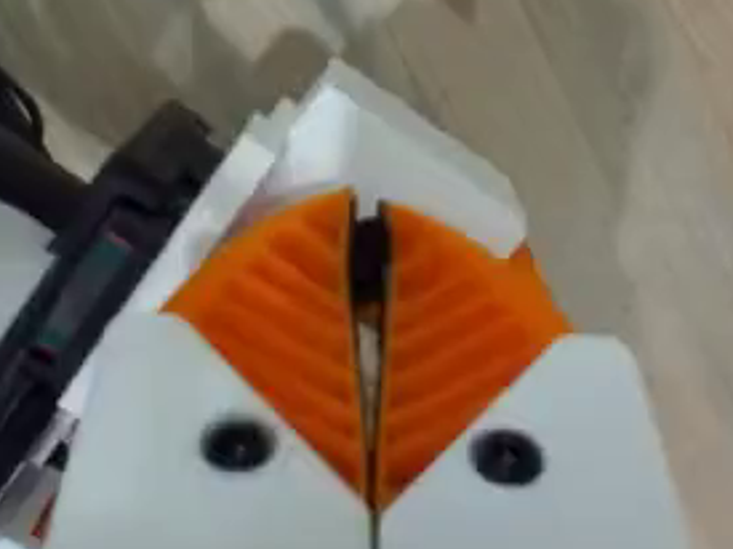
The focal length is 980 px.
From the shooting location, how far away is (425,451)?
0.120 m

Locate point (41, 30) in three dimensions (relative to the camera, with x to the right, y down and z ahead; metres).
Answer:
(-0.126, -0.095, 0.370)

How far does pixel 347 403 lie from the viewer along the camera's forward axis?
127 mm

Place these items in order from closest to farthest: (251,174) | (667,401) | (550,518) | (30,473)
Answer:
1. (550,518)
2. (251,174)
3. (30,473)
4. (667,401)

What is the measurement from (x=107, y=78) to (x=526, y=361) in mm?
286

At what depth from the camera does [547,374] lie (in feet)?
0.424

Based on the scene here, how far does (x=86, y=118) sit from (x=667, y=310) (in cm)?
24.3

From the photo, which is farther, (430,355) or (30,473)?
(30,473)

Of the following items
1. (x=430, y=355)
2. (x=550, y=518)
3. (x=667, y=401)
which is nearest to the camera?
(x=550, y=518)

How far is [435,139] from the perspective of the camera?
0.198 meters

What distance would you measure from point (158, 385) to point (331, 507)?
3.0 cm

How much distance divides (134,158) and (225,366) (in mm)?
76

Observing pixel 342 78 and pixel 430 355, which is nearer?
pixel 430 355

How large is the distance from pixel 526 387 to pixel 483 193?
0.076 meters

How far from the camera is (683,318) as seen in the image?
1.288 ft

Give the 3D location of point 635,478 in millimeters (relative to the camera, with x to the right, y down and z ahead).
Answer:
(31, 23, 114)

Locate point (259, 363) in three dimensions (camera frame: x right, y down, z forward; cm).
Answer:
(-1.4, 1.2, 13.2)

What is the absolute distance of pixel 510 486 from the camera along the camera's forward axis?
11.6cm

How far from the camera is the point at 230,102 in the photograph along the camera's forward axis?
374mm

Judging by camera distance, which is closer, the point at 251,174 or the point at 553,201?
the point at 251,174

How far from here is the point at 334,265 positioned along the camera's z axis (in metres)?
0.155

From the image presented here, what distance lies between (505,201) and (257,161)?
0.053 metres

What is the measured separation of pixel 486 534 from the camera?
107 mm
